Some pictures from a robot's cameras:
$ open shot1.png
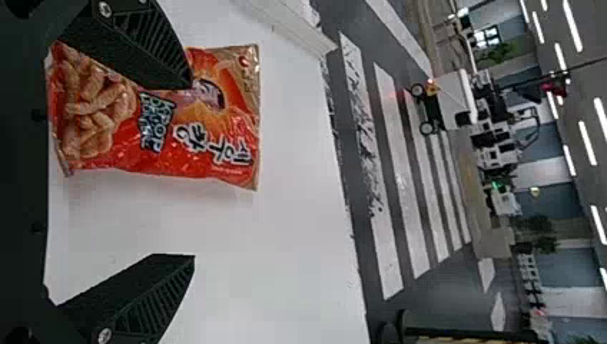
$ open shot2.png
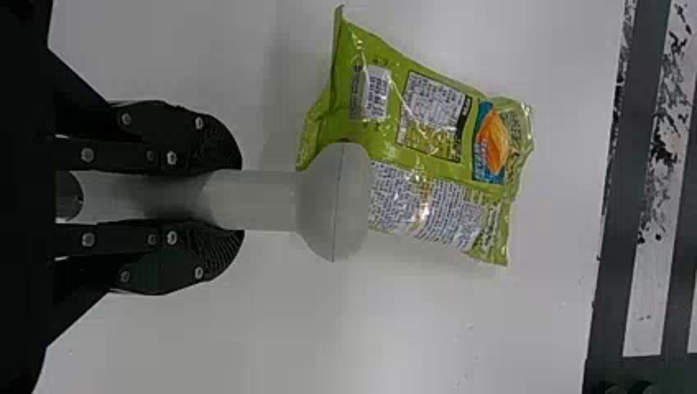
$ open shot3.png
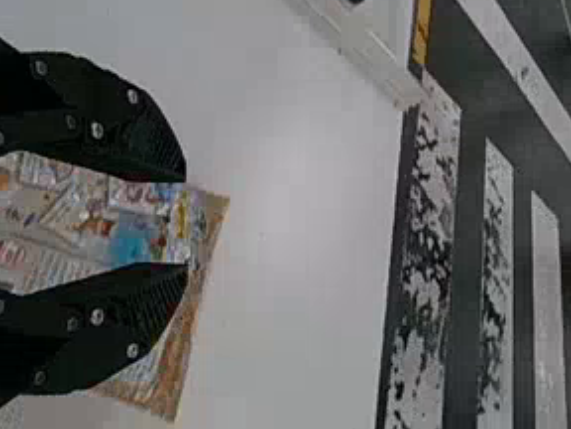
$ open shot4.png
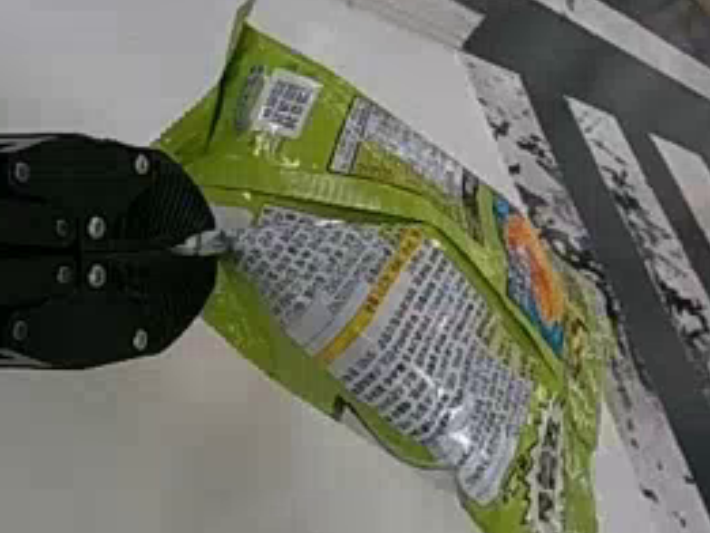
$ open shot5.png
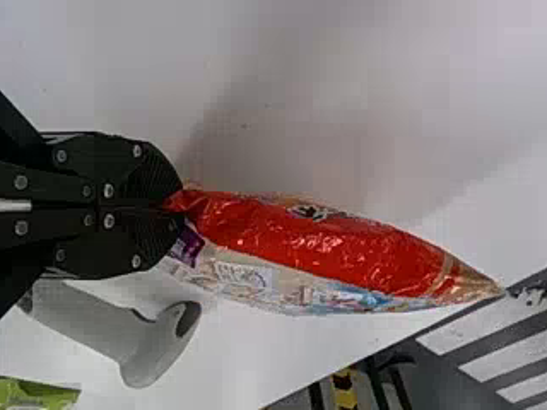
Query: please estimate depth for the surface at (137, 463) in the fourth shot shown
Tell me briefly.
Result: 0.9ft, roughly.
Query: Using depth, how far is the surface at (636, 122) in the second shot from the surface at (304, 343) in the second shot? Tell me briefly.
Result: Somewhere around 7.5ft.
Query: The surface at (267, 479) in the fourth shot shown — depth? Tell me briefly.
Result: Roughly 1.0ft from the viewpoint.
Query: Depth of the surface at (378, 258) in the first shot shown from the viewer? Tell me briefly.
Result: 7.8ft, roughly.
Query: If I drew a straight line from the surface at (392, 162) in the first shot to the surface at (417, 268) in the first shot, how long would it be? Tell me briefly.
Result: Around 3.5ft.
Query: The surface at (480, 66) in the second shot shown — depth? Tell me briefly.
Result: Looks like 1.2ft.
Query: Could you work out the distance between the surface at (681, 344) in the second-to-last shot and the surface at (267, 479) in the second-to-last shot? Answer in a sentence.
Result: It's about 7.3ft.
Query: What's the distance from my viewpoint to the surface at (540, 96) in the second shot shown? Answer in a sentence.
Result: Its depth is about 1.4ft.
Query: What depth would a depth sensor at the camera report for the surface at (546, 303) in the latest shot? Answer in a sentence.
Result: It's roughly 7.0ft from the lens.
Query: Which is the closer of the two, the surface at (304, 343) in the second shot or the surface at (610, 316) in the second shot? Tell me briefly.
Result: Going with the surface at (304, 343) in the second shot.
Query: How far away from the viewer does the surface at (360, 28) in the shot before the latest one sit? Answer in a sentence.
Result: That's 1.9ft.
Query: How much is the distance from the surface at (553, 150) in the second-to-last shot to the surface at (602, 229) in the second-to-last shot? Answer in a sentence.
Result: It comes to 1.3ft.
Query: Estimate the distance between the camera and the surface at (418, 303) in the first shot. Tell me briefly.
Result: Around 9.4ft.
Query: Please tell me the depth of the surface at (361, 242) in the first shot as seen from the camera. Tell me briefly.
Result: Roughly 7.2ft.
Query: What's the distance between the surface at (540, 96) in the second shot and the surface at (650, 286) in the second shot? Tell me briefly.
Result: About 7.4ft apart.
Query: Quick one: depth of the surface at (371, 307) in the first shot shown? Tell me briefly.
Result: Roughly 7.0ft.
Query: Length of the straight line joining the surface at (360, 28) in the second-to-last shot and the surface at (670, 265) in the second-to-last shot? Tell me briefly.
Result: About 7.5ft.
